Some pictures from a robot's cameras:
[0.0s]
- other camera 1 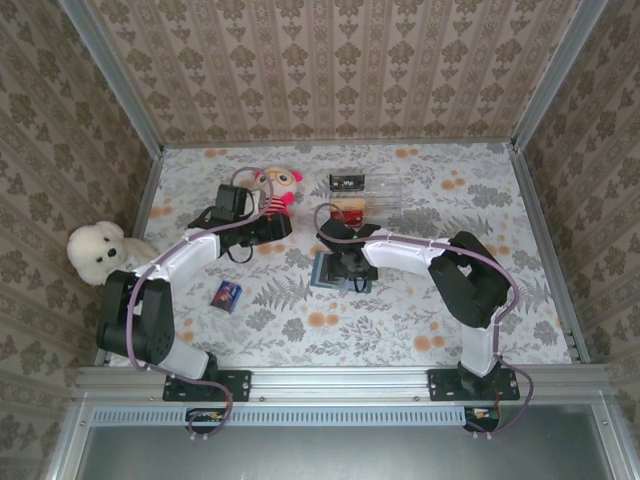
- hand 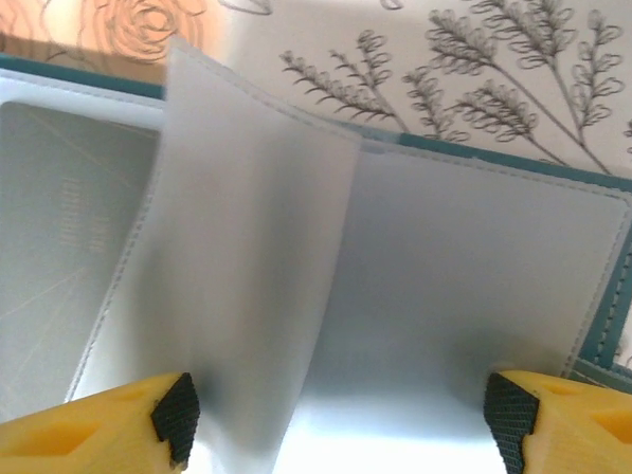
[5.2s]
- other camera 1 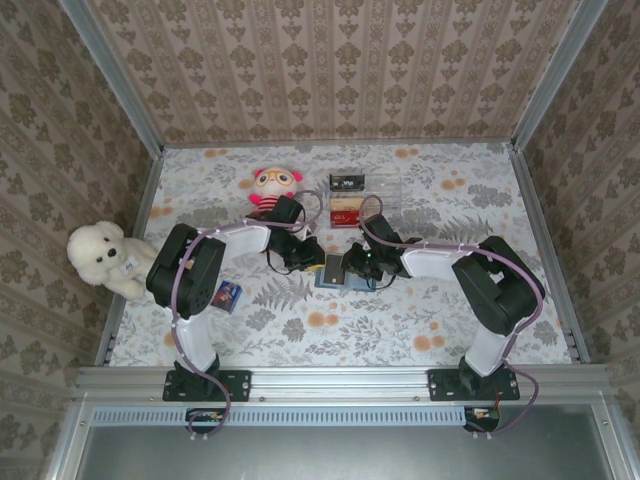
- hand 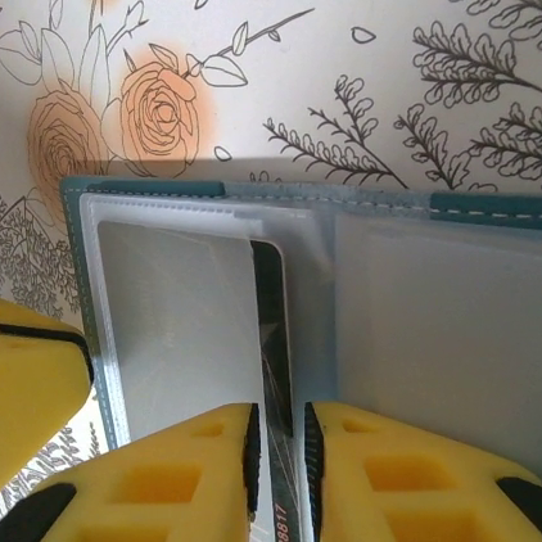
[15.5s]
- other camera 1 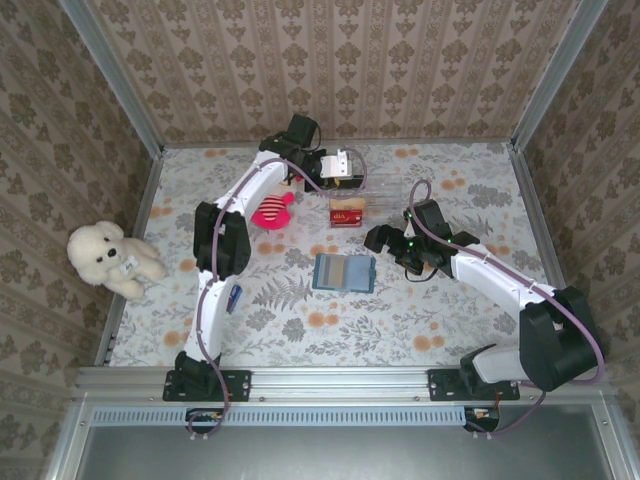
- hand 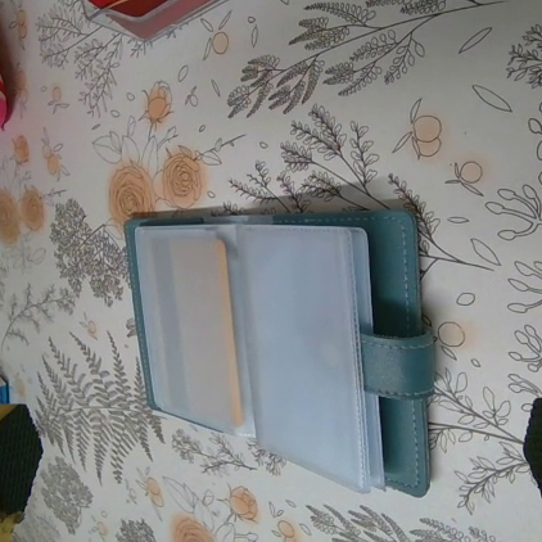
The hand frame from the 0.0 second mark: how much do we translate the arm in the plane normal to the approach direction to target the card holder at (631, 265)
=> Right 6.4 cm and up 2.6 cm
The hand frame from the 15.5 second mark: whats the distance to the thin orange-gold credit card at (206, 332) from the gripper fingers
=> About 13.9 cm
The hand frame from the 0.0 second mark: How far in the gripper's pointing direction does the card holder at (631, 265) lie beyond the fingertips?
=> About 1.0 cm
